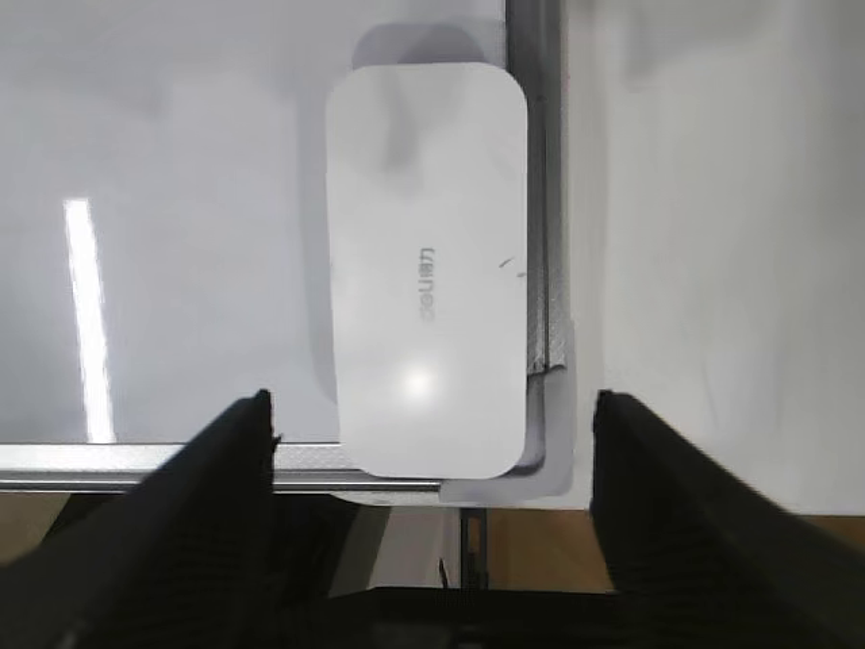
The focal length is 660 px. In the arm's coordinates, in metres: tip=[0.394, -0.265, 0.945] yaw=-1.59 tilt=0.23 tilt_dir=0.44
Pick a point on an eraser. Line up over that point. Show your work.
Eraser: pixel (426, 272)
Where the gripper would land: (454, 317)
Gap right in the picture ≈ -0.009 m
Gap up in the picture ≈ 0.015 m
Picture right, in the arm's axes = (cos(yaw), sin(yaw)) = (cos(-1.59), sin(-1.59)) = (-0.019, -1.000)
Picture up, in the arm's axes = (-sin(yaw), cos(yaw)) = (1.000, -0.019)
Move = gap right × picture right + gap up × picture up = -0.009 × (-0.019, -1.000) + 0.015 × (1.000, -0.019) = (0.015, 0.009) m
Target = tip + move = (0.394, -0.265) + (0.015, 0.009) = (0.409, -0.256) m
Length of the move = √(0.015² + 0.009²) = 0.017 m
Lined up before the move (within 0.02 m)? 0.017 < 0.02, so yes
